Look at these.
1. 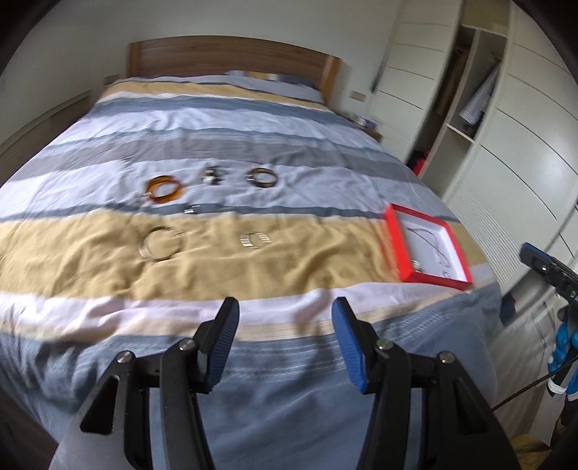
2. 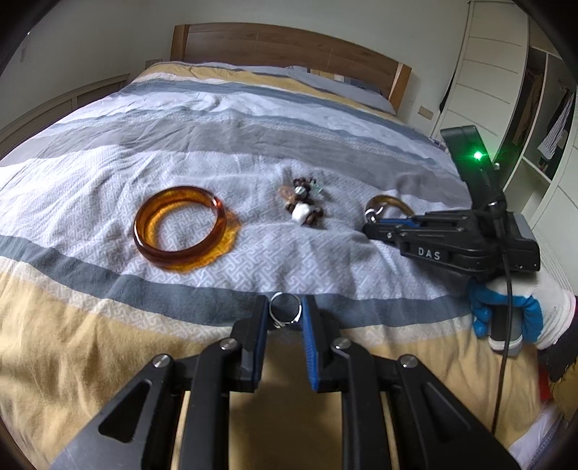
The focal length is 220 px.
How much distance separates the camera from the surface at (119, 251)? About 12.7 cm
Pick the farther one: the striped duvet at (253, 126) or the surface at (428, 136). The surface at (428, 136)
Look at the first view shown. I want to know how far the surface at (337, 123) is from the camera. About 110.5 cm
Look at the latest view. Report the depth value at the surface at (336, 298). About 14.1 cm
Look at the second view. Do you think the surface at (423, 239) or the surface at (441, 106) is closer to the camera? The surface at (423, 239)
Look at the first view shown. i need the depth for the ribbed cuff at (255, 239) About 36.1 cm
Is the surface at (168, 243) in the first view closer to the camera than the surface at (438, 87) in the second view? Yep
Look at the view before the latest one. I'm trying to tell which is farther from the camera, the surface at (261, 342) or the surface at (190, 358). The surface at (261, 342)
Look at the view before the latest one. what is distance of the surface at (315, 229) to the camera About 41.1 cm
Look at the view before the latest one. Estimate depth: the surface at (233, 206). About 40.3 cm
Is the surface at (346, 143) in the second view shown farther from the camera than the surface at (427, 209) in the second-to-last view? Nope
